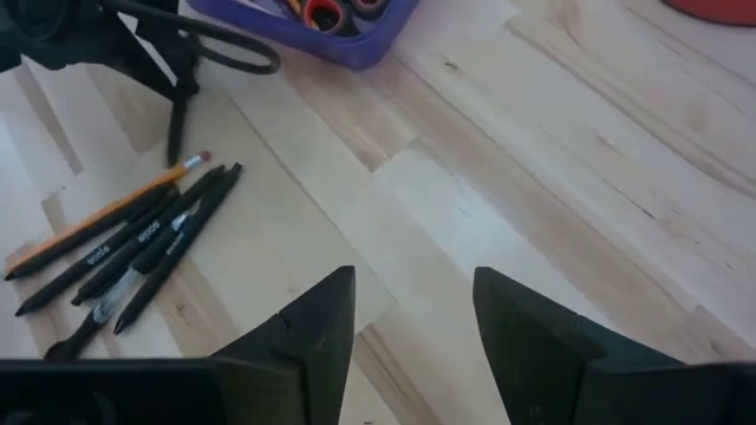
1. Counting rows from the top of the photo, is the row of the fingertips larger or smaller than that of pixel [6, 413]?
smaller
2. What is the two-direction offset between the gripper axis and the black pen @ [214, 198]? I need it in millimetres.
left: 133 / down: 33
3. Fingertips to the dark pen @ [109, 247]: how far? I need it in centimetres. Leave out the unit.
27.9
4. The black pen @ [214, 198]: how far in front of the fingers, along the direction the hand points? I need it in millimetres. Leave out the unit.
175
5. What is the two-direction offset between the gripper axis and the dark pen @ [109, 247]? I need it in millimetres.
left: 215 / down: 68
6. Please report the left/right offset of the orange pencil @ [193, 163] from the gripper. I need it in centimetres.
left: 15.8
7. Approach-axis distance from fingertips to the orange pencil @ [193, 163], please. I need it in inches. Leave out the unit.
8.0
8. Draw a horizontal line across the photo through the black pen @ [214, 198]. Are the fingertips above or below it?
below
